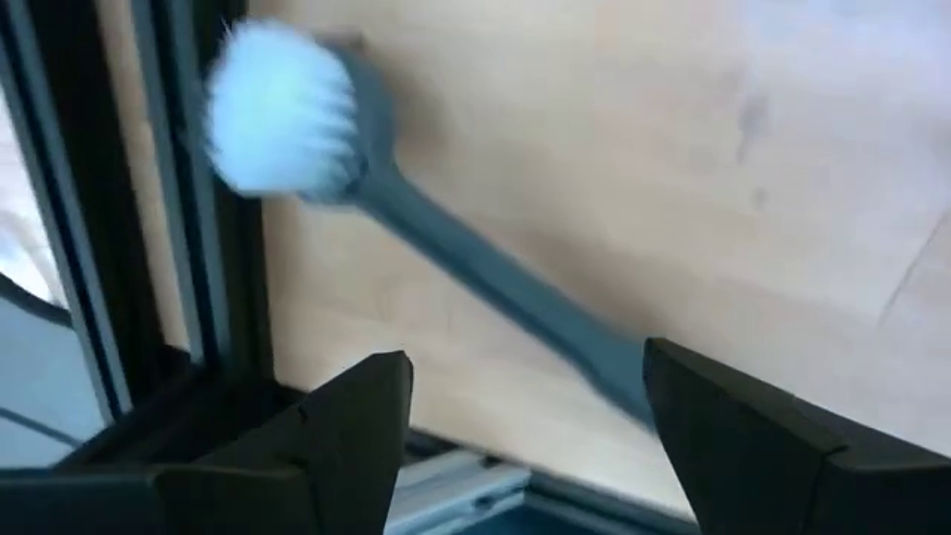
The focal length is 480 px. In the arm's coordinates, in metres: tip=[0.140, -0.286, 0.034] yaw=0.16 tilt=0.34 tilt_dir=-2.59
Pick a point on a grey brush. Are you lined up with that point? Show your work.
Grey brush: at (445, 254)
Where the gripper would land: (543, 308)
Offset right in the picture ≈ -0.026 m
Offset up in the picture ≈ 0.013 m
Picture right, in the arm's axes = (cos(yaw), sin(yaw)) = (cos(0.16), sin(0.16)) = (0.987, 0.159)
Picture up, in the arm's axes = (-sin(yaw), cos(yaw)) = (-0.159, 0.987)
Move = offset right * picture right + offset up * picture up = -0.026 * (0.987, 0.159) + 0.013 * (-0.159, 0.987) = (-0.028, 0.009) m
Goal = tip + move = (0.140, -0.286) + (-0.028, 0.009) = (0.112, -0.277) m
Distance to move = sqrt((-0.028)^2 + 0.009^2) = 0.029 m
Lined up (within 0.02 m)? 0.029 >= 0.02, so no
